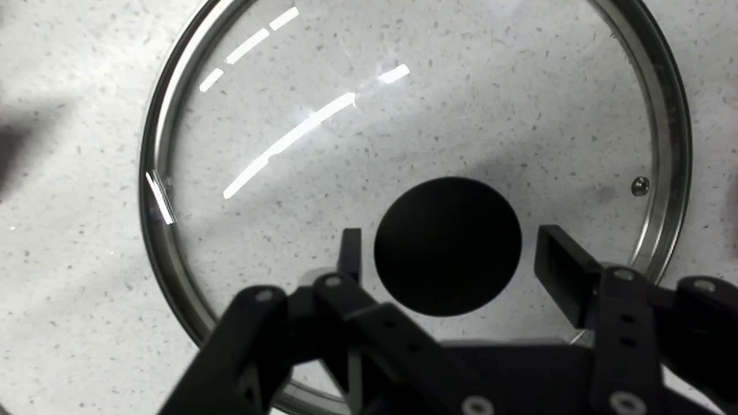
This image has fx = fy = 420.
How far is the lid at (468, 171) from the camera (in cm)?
22.1
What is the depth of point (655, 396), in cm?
7.0
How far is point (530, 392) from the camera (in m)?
0.08
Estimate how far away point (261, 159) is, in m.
0.21
